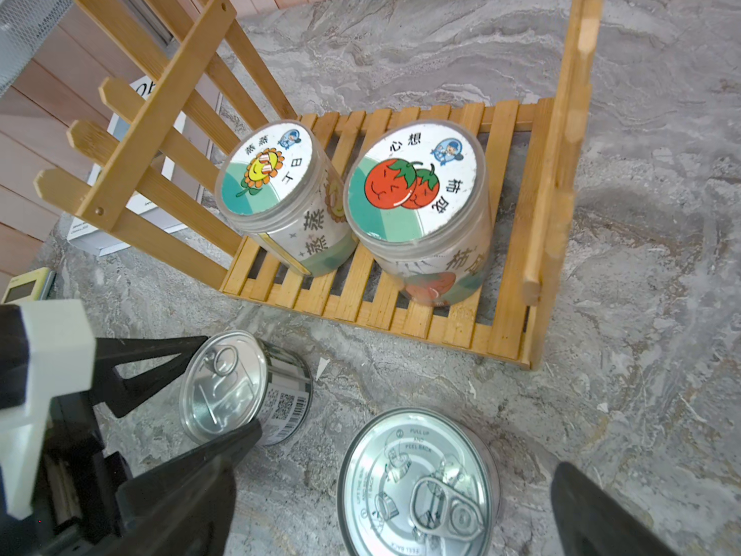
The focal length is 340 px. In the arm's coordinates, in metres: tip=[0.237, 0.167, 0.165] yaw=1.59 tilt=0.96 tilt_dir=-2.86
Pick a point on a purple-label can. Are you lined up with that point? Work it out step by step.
Purple-label can: at (418, 502)
Going straight down, the gripper lands at: (448, 473)
Gap right in the picture ≈ -0.015 m
Gap up in the picture ≈ -0.011 m
Picture right, in the arm's axes = (cos(yaw), sin(yaw)) = (cos(1.59), sin(1.59)) = (-0.019, 1.000)
Picture up, in the arm's axes = (-sin(yaw), cos(yaw)) = (-1.000, -0.019)
Move = gap right × picture right + gap up × picture up = -0.015 × (-0.019, 1.000) + (-0.011) × (-1.000, -0.019) = (0.011, -0.015) m
New position = tip + move = (0.237, 0.167) + (0.011, -0.015) = (0.248, 0.152) m
Distance to move = √(0.011² + (-0.015)²) = 0.019 m
Lined up (within 0.02 m)? 0.019 < 0.02, so yes
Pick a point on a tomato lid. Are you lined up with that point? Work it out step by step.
Tomato lid: at (418, 186)
Going straight down, the gripper lands at: (448, 473)
Gap right in the picture ≈ -0.002 m
Gap up in the picture ≈ 0.134 m
Picture right, in the arm's axes = (cos(yaw), sin(yaw)) = (cos(1.59), sin(1.59)) = (-0.019, 1.000)
Picture up, in the arm's axes = (-sin(yaw), cos(yaw)) = (-1.000, -0.019)
Move = gap right × picture right + gap up × picture up = -0.002 × (-0.019, 1.000) + 0.134 × (-1.000, -0.019) = (-0.134, -0.005) m
New position = tip + move = (0.237, 0.167) + (-0.134, -0.005) = (0.103, 0.162) m
Distance to move = √((-0.134)² + (-0.005)²) = 0.134 m
Lined up (within 0.02 m)? 0.134 ≥ 0.02, so no
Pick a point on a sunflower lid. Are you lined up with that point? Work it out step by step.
Sunflower lid: at (265, 171)
Going straight down, the gripper lands at: (448, 473)
Gap right in the picture ≈ -0.111 m
Gap up in the picture ≈ 0.175 m
Picture right, in the arm's axes = (cos(yaw), sin(yaw)) = (cos(1.59), sin(1.59)) = (-0.019, 1.000)
Picture up, in the arm's axes = (-sin(yaw), cos(yaw)) = (-1.000, -0.019)
Move = gap right × picture right + gap up × picture up = -0.111 × (-0.019, 1.000) + 0.175 × (-1.000, -0.019) = (-0.173, -0.114) m
New position = tip + move = (0.237, 0.167) + (-0.173, -0.114) = (0.064, 0.053) m
Distance to move = √((-0.173)² + (-0.114)²) = 0.207 m
Lined up (within 0.02 m)? 0.207 ≥ 0.02, so no
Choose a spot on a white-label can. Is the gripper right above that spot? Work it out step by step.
White-label can: at (220, 386)
Going straight down, the gripper lands at: (448, 473)
Gap right in the picture ≈ -0.167 m
Gap up in the picture ≈ 0.050 m
Picture right, in the arm's axes = (cos(yaw), sin(yaw)) = (cos(1.59), sin(1.59)) = (-0.019, 1.000)
Picture up, in the arm's axes = (-sin(yaw), cos(yaw)) = (-1.000, -0.019)
Move = gap right × picture right + gap up × picture up = -0.167 × (-0.019, 1.000) + 0.050 × (-1.000, -0.019) = (-0.047, -0.168) m
New position = tip + move = (0.237, 0.167) + (-0.047, -0.168) = (0.190, -0.001) m
Distance to move = √((-0.047)² + (-0.168)²) = 0.174 m
Lined up (within 0.02 m)? 0.174 ≥ 0.02, so no
